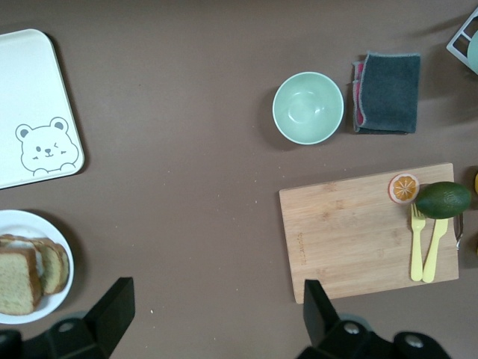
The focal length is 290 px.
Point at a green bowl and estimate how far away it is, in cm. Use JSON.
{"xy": [308, 105], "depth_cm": 52.0}
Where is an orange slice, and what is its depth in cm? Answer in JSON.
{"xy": [404, 186], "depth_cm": 53.8}
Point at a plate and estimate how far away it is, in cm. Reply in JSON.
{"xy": [24, 224], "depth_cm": 56.0}
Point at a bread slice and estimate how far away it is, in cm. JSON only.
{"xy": [20, 288], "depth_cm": 53.1}
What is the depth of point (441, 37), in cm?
51.4
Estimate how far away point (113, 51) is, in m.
0.528
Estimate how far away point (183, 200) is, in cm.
56.9
